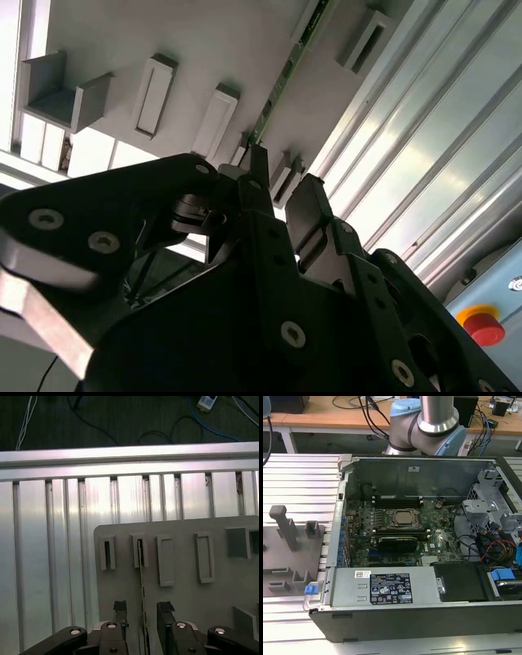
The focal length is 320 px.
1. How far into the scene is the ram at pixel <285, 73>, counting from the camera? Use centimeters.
21.5 cm
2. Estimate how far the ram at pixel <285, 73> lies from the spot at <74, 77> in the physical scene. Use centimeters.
15.1 cm
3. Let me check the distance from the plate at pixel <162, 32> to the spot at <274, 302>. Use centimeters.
20.4 cm
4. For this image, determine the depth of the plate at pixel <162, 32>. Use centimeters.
21.0 cm
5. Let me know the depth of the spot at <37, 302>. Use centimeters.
6.2 cm
